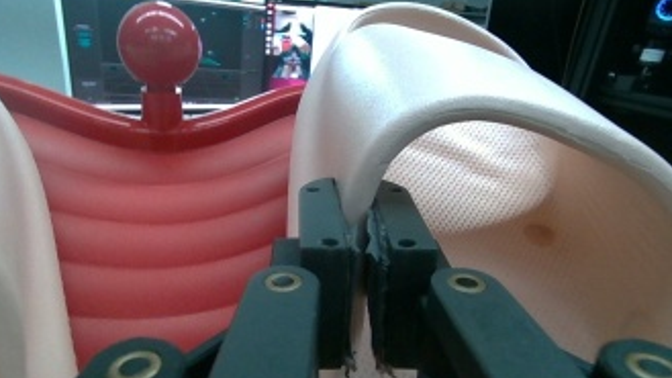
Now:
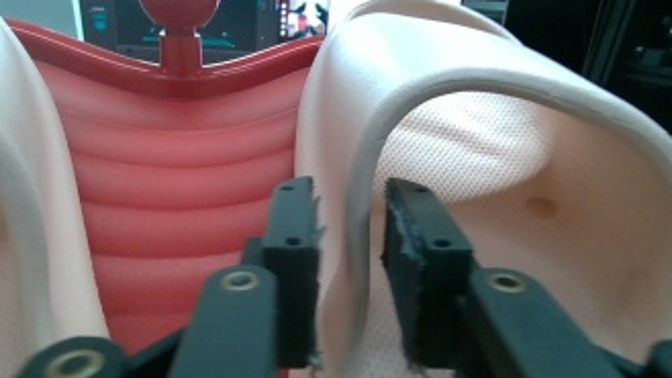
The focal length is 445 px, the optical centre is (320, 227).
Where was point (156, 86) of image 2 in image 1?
[137, 140]
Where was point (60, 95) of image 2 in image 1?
[40, 148]
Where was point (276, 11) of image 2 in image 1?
[262, 30]
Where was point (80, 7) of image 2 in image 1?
[64, 25]
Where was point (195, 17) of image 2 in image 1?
[176, 73]
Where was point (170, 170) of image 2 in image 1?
[150, 225]
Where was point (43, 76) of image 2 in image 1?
[24, 130]
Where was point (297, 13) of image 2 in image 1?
[282, 33]
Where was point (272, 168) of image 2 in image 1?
[251, 220]
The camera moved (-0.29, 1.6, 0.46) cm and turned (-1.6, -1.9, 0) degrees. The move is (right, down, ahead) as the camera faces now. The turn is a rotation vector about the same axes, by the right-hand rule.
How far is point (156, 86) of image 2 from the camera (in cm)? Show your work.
Same point in image 1: (137, 140)
Lens distortion: small
With the camera's turn undone = (137, 140) rotated by (1.6, 1.9, 0) degrees = (153, 128)
Shift in y = 128 - 86 = 42 px
Pixels from centre = 128 - 227 = -99 px
Depth = (focal length * move down - pixels from centre * move ahead) / shift = (445 * 1.6 - (-99) * 0.46) / 42 = (712 - (-45.54)) / 42 = 757.54 / 42 = 18.0 cm
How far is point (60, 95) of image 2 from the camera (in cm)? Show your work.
Same point in image 1: (40, 148)
Lens distortion: small
With the camera's turn undone = (40, 148) rotated by (1.6, 1.9, 0) degrees = (59, 137)
Shift in y = 137 - 95 = 42 px
Pixels from centre = 137 - 227 = -90 px
Depth = (focal length * move down - pixels from centre * move ahead) / shift = (445 * 1.6 - (-90) * 0.46) / 42 = (712 - (-41.4)) / 42 = 753.4 / 42 = 17.9 cm
